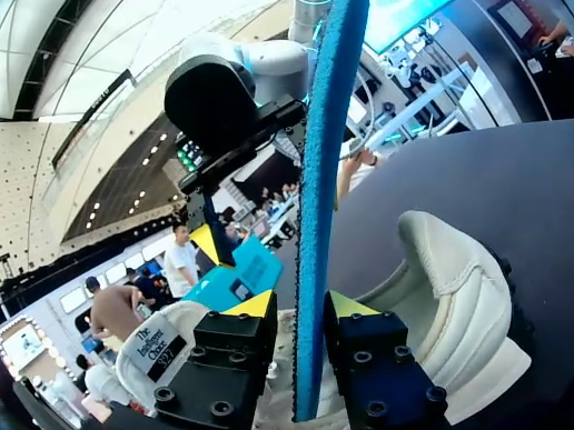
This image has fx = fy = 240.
Prompt: Determine whether pixel (408, 142) or pixel (109, 220) is closer to the camera.
a. pixel (408, 142)
b. pixel (109, 220)
Response: a.

Prompt: From the camera, how far is pixel (181, 252)?
a. 1.36 m
b. 2.45 m
c. 0.42 m
d. 0.75 m
Response: b.

Prompt: how far behind pixel (228, 272), depth-wise, is pixel (457, 49)?
a. 1.12 m
b. 0.64 m
c. 1.97 m
d. 0.36 m
Response: a.

Prompt: I want to know how far pixel (105, 198) is from the camera.
a. 11.72 m
b. 25.21 m
c. 5.44 m
Response: c.

Prompt: How much distance separates the camera from pixel (492, 118)?
a. 0.63 m
b. 1.11 m
Response: b.

Prompt: What distance separates pixel (109, 220) from pixel (228, 272)?
a. 7.97 m
b. 3.89 m
Response: a.

Prompt: What is the direct line distance between pixel (492, 118) and pixel (408, 142)?
a. 1.11 m
b. 0.37 m
c. 0.64 m
Response: a.

